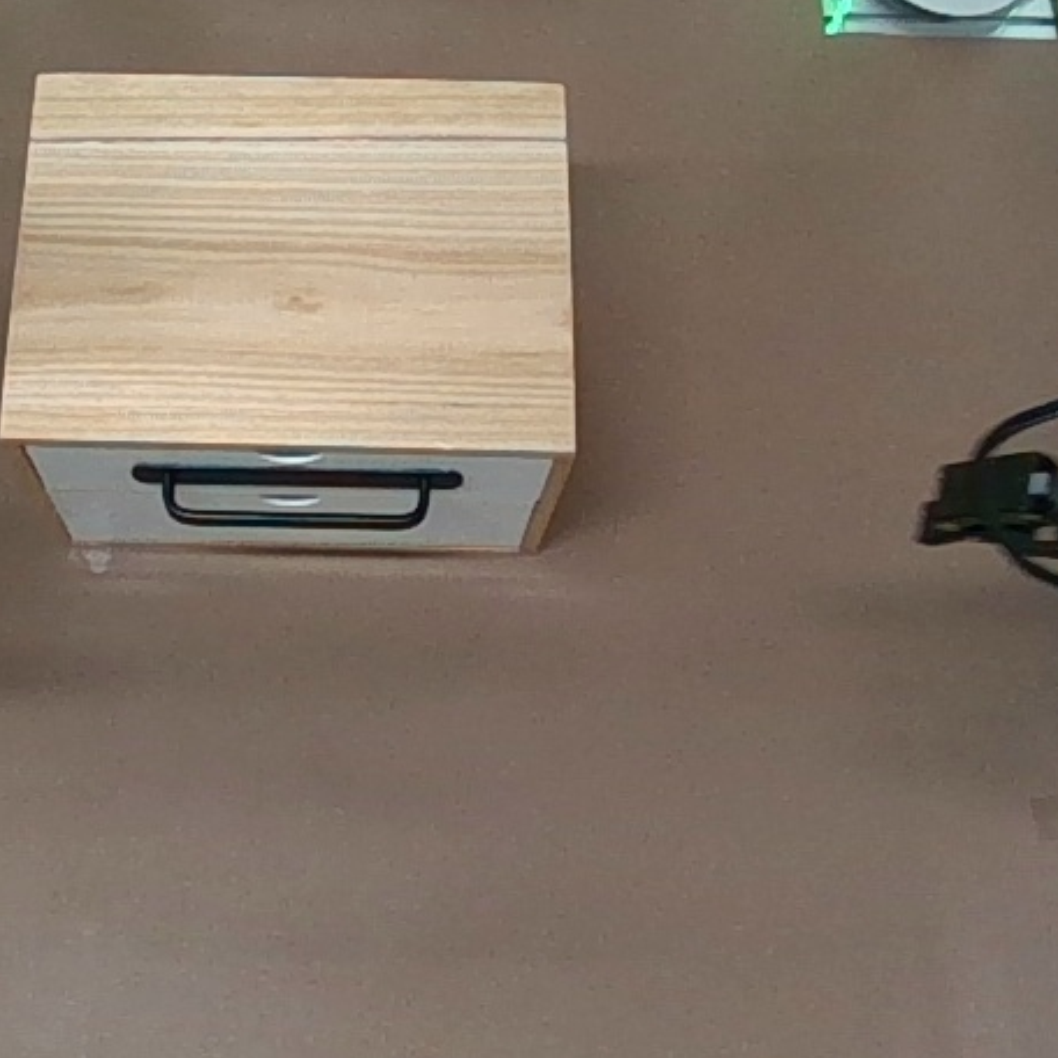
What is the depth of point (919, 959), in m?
1.012
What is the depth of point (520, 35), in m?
1.255
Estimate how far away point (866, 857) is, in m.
1.037
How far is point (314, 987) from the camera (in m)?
1.011
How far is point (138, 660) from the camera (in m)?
1.085
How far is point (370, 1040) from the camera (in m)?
1.002
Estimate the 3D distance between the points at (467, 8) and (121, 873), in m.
0.750
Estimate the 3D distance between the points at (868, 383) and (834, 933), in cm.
41.1
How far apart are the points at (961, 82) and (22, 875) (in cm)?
96.6
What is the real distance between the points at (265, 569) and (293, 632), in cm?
5.2
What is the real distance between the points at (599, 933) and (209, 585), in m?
0.364
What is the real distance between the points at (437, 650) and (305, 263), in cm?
30.6
